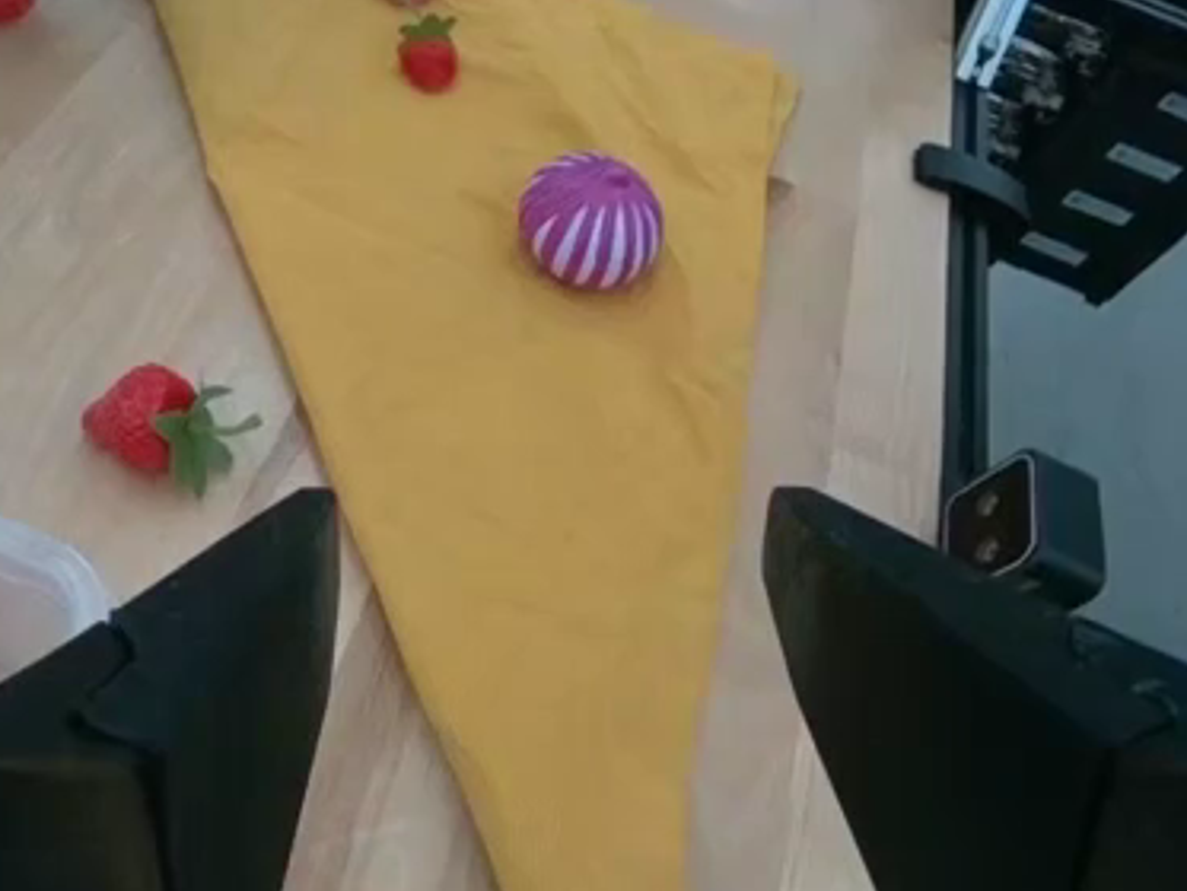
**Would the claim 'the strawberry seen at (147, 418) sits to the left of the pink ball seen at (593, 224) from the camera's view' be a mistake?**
no

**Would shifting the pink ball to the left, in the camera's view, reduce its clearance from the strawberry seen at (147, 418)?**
yes

